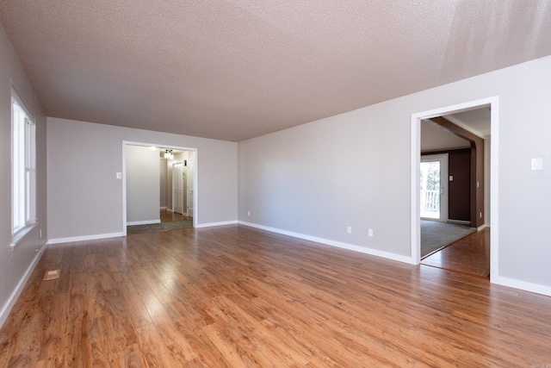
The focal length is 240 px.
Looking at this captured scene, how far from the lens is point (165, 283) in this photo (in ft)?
9.14

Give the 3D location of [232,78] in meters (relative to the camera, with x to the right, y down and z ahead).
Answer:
(-0.53, -1.31, 2.96)

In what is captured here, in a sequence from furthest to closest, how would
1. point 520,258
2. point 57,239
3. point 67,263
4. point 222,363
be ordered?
1. point 57,239
2. point 67,263
3. point 520,258
4. point 222,363

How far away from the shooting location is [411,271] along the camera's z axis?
3188mm

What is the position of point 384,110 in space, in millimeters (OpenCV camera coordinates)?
(1740, -1169, 3783)

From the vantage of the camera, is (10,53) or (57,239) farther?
(57,239)

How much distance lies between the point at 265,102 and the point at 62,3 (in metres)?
2.52

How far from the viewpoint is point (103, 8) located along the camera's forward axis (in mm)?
1776

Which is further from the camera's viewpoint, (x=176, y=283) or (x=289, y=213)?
(x=289, y=213)

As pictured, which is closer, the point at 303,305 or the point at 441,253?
the point at 303,305

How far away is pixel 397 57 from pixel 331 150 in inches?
88.5

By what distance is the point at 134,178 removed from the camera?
730cm

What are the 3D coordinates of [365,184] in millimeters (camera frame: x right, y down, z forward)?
(1534, 0, 4039)

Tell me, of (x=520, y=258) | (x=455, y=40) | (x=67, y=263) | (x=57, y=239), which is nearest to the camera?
(x=455, y=40)

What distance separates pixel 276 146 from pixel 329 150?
1.65m

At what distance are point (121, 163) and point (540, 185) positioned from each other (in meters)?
6.97

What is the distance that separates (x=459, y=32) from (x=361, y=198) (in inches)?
102

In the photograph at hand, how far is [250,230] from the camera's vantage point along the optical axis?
20.1 ft

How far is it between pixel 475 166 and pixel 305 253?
5660 millimetres

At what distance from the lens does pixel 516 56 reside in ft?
8.00

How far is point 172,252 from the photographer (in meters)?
4.14

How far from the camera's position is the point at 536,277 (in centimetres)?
253

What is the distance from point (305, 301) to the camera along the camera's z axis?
2387 millimetres
